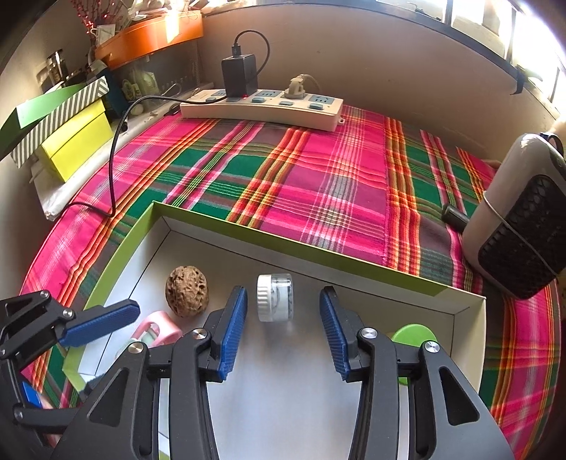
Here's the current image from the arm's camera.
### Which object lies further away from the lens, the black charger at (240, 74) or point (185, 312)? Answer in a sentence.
I think the black charger at (240, 74).

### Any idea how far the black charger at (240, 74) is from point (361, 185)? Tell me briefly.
22.8 centimetres

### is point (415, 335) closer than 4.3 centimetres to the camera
no

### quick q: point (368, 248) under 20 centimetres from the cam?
yes

